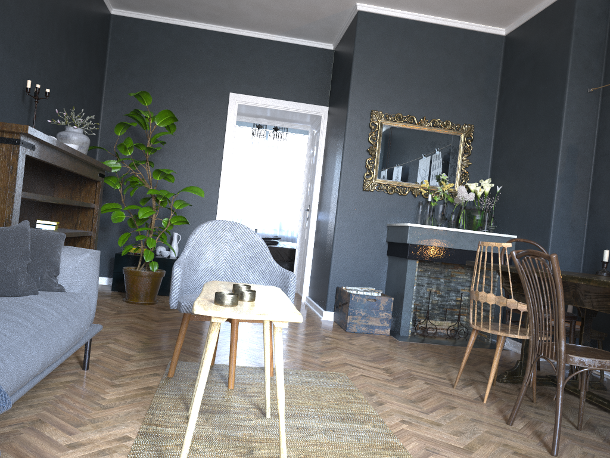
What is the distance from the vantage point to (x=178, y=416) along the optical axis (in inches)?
82.7

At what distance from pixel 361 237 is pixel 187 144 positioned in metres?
2.29

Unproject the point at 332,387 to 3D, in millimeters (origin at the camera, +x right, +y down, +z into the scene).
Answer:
(144, 779, 2749)

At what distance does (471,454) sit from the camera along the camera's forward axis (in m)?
2.05

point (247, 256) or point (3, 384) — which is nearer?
point (3, 384)

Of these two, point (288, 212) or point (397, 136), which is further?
point (288, 212)

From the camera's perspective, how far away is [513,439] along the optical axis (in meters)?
2.26

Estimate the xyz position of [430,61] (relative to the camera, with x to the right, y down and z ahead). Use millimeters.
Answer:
(1222, -1702, 5123)

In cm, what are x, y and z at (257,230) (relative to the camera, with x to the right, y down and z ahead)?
(-98, -14, 1081)

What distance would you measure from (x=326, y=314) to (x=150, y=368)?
2.47 meters

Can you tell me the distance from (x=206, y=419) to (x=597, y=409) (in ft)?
7.05

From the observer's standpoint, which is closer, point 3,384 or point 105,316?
point 3,384

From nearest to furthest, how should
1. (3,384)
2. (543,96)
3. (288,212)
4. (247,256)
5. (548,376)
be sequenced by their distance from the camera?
(3,384) < (247,256) < (548,376) < (543,96) < (288,212)

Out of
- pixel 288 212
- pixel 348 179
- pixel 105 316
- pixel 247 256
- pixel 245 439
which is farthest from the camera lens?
pixel 288 212

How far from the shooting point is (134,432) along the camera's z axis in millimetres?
1908

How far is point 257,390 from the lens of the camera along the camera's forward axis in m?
2.56

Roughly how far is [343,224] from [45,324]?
344cm

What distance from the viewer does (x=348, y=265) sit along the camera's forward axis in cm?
504

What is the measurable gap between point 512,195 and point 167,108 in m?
3.73

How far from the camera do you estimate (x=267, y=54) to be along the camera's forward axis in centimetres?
602

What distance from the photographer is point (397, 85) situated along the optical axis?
16.7ft

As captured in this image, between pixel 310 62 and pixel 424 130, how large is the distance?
1776 mm

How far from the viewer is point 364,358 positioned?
11.6ft
